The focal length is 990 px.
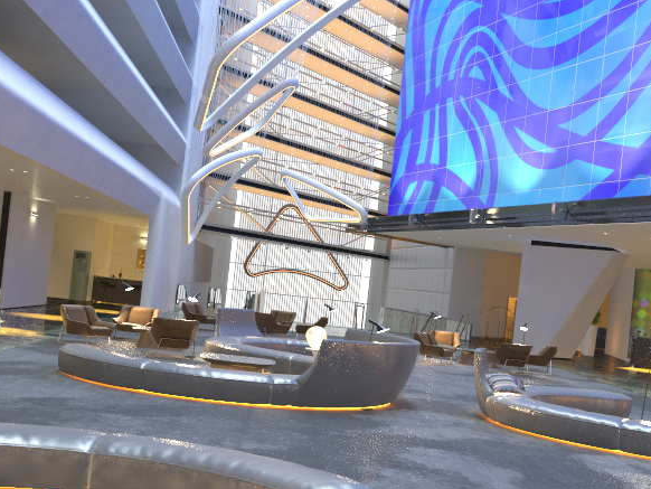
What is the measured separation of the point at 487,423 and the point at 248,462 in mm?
7797

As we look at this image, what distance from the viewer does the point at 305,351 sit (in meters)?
21.8

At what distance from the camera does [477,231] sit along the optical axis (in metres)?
36.0

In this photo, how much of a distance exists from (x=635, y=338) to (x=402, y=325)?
22877 millimetres

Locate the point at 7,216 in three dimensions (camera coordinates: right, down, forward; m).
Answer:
(-9.26, -0.81, 28.60)

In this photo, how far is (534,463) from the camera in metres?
10.9

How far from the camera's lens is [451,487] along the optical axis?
897 centimetres

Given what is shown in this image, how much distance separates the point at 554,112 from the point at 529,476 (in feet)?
77.3

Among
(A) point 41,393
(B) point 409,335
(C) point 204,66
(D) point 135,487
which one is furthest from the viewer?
(B) point 409,335

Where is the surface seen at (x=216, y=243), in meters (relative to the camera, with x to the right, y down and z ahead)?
(-6.73, -0.06, 60.94)

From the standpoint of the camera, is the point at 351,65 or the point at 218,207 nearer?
the point at 218,207

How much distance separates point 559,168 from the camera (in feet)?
103

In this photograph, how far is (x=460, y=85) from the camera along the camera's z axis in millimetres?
38737

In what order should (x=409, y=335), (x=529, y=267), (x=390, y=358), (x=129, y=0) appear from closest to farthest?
(x=390, y=358) → (x=129, y=0) → (x=529, y=267) → (x=409, y=335)

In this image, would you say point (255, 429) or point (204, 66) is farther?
point (204, 66)

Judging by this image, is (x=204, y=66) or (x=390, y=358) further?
(x=204, y=66)

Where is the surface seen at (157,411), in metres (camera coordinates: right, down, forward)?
(-2.00, 1.98, 11.65)

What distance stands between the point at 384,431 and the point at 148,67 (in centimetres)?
2809

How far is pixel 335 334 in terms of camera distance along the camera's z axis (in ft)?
117

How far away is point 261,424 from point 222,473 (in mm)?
4817

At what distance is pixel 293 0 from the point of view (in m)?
26.6

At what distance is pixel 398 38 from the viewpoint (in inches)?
2446

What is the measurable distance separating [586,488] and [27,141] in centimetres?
1192
